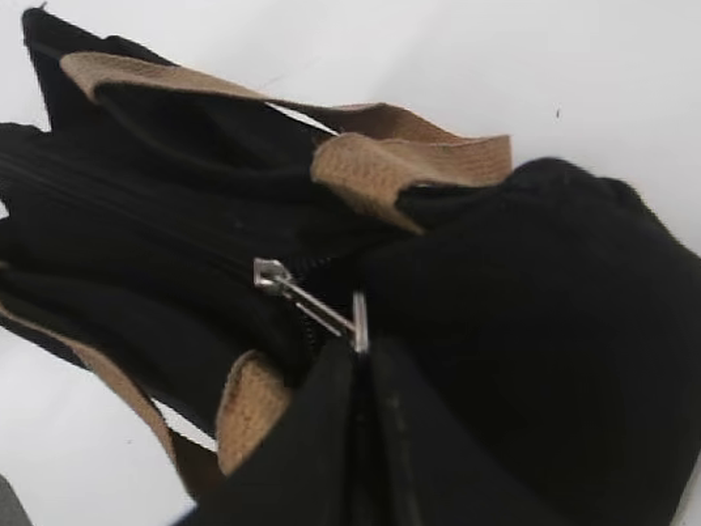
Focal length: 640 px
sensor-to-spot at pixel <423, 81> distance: 0.354m
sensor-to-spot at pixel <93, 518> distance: 0.395m
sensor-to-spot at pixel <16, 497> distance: 0.428m
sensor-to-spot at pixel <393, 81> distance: 0.363m
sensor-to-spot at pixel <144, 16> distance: 0.492m
